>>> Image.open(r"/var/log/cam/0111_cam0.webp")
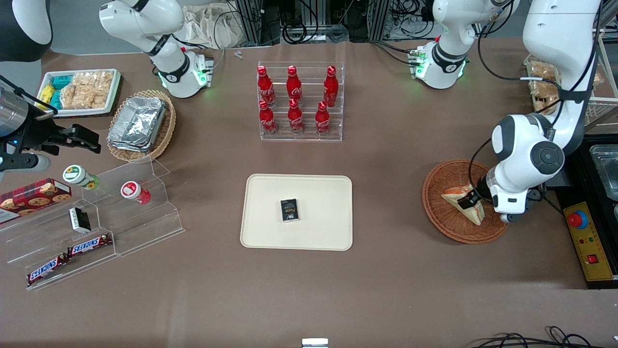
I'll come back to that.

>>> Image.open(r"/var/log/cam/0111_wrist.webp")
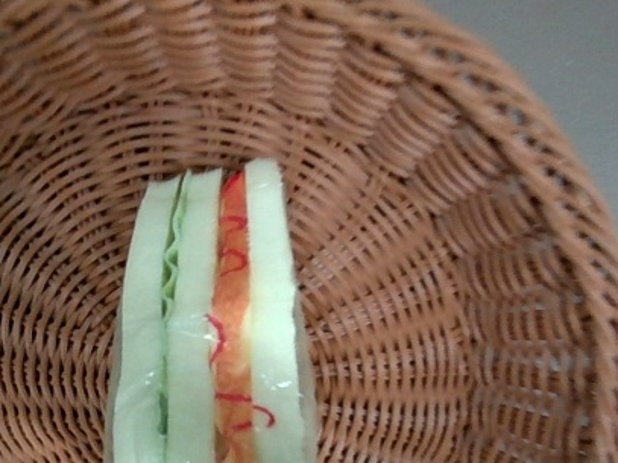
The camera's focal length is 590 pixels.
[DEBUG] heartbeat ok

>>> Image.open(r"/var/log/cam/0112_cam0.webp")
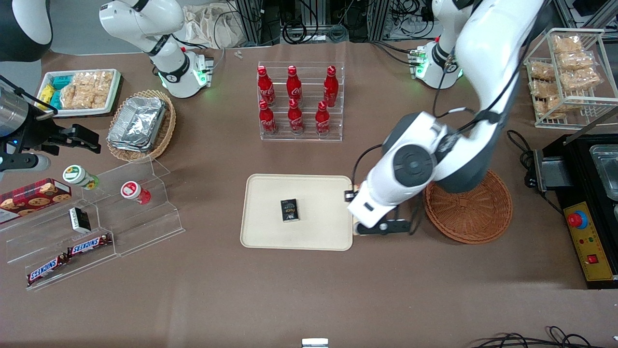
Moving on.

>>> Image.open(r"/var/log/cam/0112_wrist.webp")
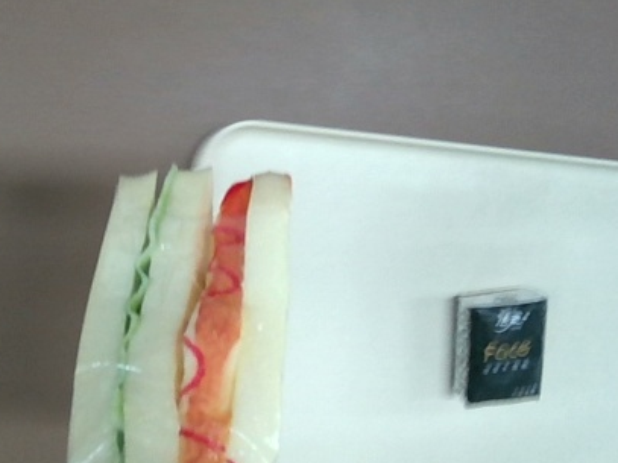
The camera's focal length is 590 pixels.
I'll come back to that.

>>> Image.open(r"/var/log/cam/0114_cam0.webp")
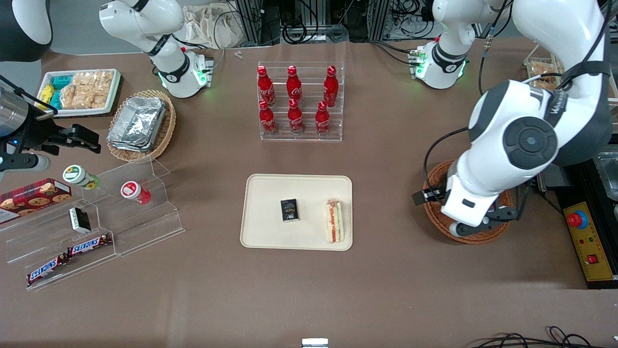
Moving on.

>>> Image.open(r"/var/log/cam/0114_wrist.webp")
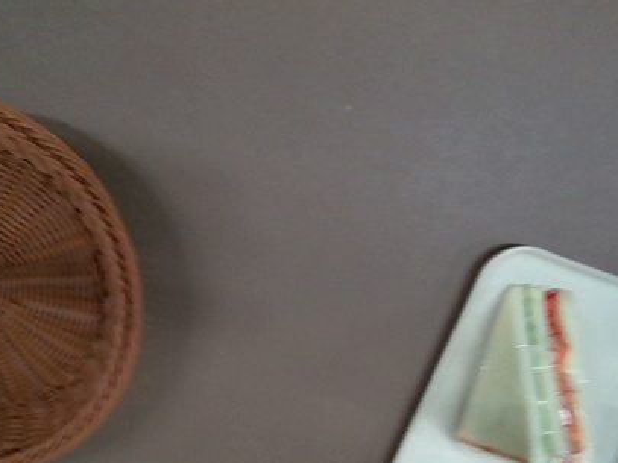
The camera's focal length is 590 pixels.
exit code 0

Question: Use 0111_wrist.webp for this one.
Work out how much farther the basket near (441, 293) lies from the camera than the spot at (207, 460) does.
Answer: 8.8 centimetres behind.

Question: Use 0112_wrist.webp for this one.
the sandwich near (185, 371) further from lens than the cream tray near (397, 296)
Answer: no

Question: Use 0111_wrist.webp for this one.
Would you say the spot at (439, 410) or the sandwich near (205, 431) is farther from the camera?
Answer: That would be the spot at (439, 410).

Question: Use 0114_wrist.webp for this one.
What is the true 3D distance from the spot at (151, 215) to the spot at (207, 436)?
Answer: Roughly 19.5 centimetres.

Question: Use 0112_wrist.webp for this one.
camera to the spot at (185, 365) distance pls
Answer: It's roughly 12.5 centimetres from the lens.

